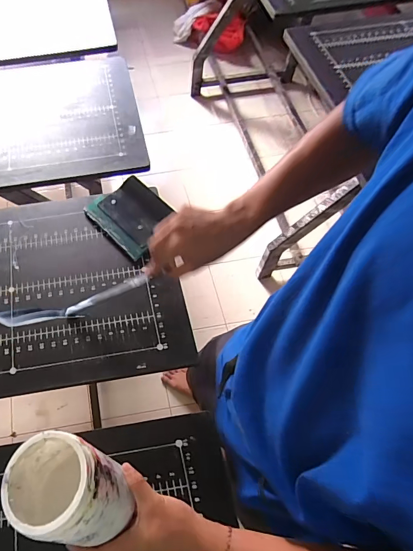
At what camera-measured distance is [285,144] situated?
2513mm

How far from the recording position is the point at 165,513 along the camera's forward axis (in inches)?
15.25

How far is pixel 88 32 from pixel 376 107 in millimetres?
1516

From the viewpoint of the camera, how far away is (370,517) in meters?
0.292

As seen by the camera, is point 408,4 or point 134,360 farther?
point 408,4

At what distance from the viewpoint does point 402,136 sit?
345mm

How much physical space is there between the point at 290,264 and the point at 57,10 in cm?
137.7

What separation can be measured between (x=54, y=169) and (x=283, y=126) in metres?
2.021

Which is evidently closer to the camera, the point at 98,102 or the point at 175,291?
the point at 175,291

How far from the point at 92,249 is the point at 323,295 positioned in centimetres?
48.6

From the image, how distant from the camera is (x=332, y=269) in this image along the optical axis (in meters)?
0.358

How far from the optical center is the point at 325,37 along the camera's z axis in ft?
4.037

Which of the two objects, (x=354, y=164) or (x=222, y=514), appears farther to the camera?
(x=222, y=514)

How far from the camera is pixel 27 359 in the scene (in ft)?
1.885

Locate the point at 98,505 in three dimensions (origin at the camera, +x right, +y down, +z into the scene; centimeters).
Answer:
(-10.8, 23.3, 33.1)

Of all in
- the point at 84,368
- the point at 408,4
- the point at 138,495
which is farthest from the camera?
the point at 408,4

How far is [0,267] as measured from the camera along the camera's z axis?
66.0cm

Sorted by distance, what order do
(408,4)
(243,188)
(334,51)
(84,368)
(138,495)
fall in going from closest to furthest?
(138,495) → (84,368) → (334,51) → (408,4) → (243,188)

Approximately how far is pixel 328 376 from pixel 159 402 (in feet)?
4.004

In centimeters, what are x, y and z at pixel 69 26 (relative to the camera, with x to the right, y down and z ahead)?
(-55.0, -94.6, 149.8)

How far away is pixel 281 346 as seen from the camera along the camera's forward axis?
409 millimetres

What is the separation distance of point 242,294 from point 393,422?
146.6 cm

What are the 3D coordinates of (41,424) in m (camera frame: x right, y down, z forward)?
(-0.627, 0.572, 1.253)
